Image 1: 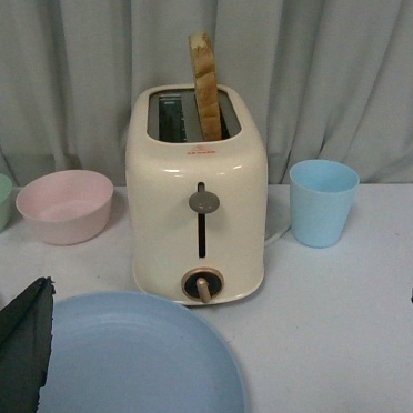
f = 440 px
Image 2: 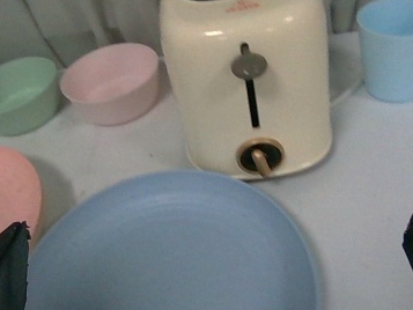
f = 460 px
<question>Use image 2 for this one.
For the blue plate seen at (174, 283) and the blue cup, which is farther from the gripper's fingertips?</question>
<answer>The blue cup.</answer>
